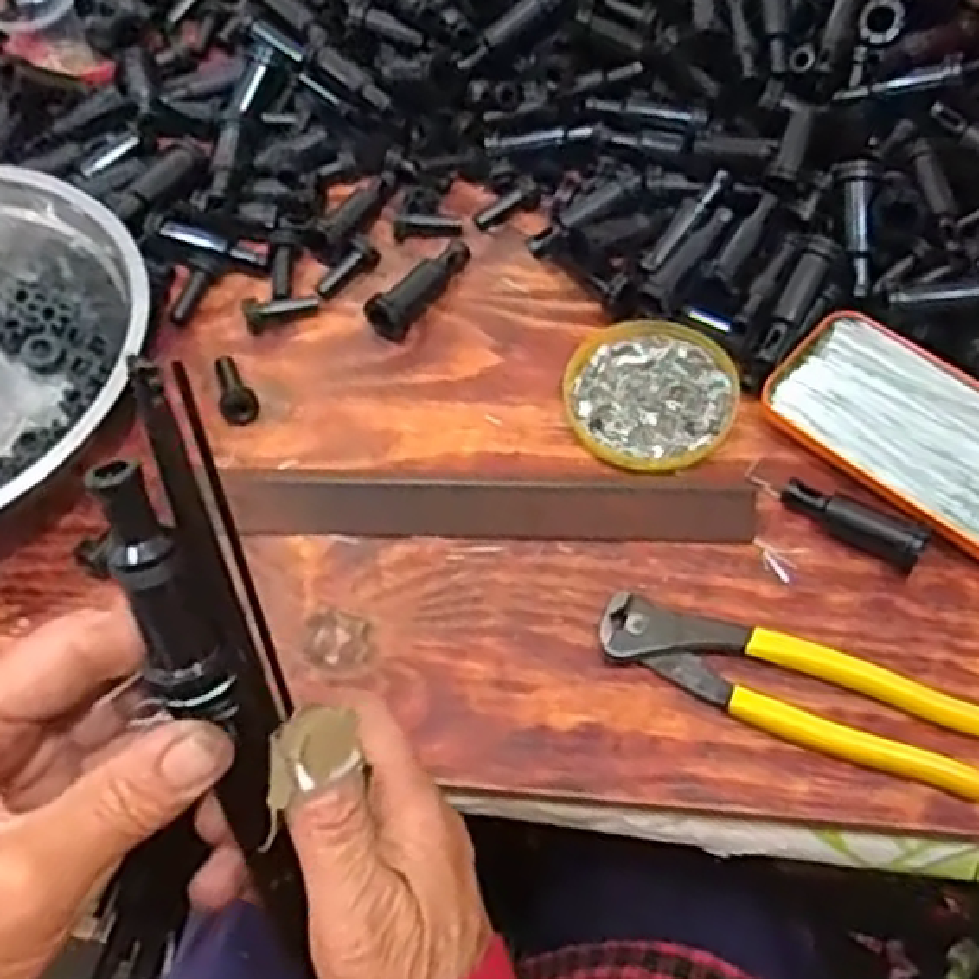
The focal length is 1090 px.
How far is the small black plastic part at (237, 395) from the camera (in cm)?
53.5
